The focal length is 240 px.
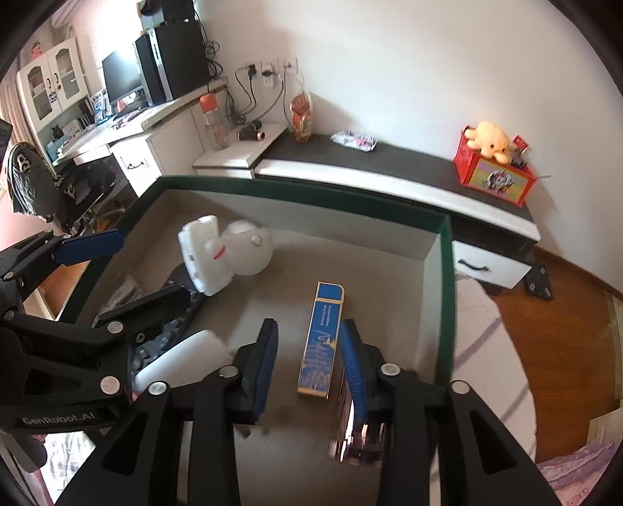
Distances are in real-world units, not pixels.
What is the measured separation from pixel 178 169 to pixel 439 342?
3.356 feet

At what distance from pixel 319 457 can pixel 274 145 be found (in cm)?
107.0

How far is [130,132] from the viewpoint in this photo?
1.963 feet

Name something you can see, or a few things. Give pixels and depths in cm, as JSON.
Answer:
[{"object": "blue carton", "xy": [321, 343], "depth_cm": 14.5}]

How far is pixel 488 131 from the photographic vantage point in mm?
567

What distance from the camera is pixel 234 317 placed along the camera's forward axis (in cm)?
17.4

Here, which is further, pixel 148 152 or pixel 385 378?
pixel 148 152

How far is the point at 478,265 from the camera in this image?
810mm

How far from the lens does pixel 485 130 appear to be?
577 millimetres

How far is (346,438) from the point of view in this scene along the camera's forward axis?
0.09 metres

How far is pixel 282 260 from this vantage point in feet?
0.67

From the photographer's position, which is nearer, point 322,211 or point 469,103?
point 322,211

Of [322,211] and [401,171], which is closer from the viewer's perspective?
[322,211]

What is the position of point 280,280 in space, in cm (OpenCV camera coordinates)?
(-2.1, 1.1, 19.2)

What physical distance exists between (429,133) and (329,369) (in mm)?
1060

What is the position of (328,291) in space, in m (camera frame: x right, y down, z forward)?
(0.015, 0.017, 0.166)

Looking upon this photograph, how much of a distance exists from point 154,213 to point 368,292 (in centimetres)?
22.6

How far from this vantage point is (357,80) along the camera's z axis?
740mm
